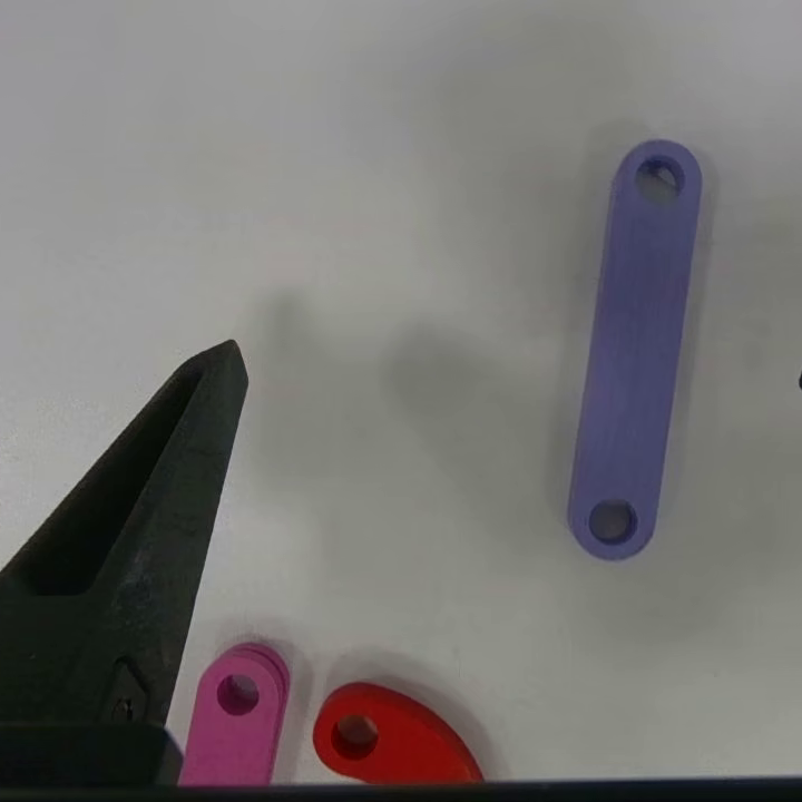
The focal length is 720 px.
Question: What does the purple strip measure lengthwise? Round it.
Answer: 9cm

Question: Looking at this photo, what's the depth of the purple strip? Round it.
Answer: 15cm

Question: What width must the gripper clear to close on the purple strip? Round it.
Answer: 2cm

